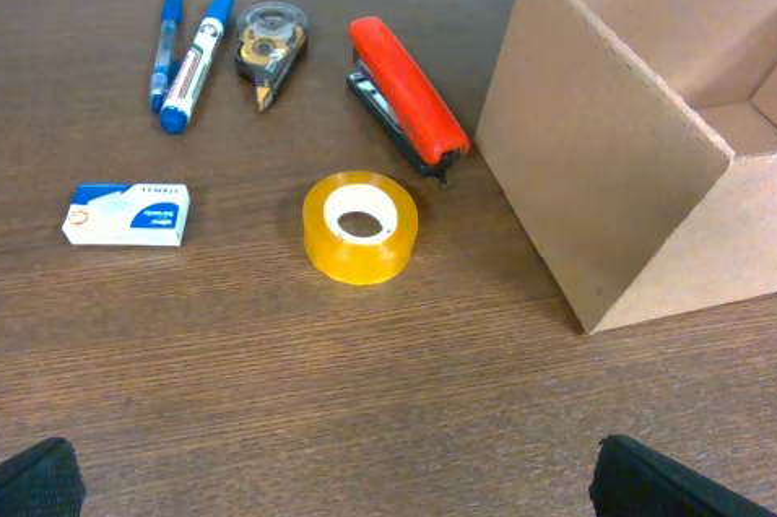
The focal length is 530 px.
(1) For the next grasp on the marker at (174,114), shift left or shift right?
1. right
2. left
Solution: 2
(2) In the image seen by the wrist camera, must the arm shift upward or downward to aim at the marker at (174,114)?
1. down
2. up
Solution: 2
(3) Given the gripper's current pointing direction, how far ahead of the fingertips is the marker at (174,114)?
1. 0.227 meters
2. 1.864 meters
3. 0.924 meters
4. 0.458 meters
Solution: 1
